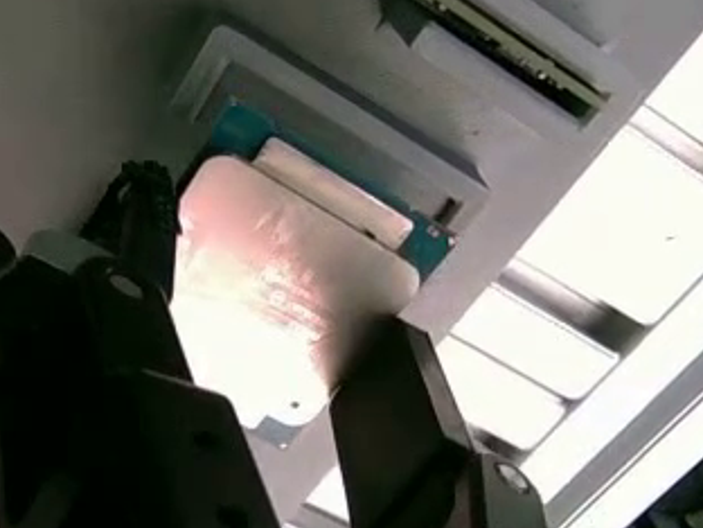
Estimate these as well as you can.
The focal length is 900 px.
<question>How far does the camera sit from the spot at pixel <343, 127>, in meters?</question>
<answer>Roughly 0.158 m</answer>
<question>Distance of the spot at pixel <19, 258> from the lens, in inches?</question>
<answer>Roughly 4.4 in</answer>
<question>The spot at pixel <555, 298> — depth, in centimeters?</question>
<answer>Roughly 20.1 cm</answer>
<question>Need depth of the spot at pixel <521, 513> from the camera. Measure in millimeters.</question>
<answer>Roughly 117 mm</answer>
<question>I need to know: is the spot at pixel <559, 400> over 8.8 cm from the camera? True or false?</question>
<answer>True</answer>
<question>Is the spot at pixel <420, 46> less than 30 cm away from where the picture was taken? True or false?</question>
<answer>True</answer>
